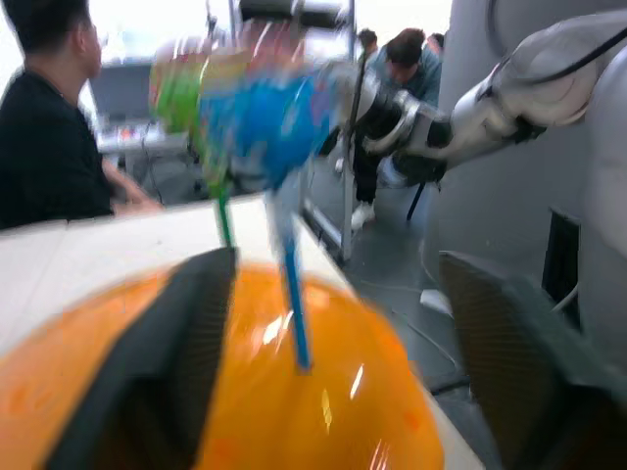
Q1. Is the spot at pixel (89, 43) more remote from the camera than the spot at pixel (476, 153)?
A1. yes

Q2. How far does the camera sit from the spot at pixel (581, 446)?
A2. around 0.069 meters

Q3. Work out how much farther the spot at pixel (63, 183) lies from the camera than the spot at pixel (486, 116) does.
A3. around 0.517 meters

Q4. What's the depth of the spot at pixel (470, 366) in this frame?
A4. around 0.085 meters

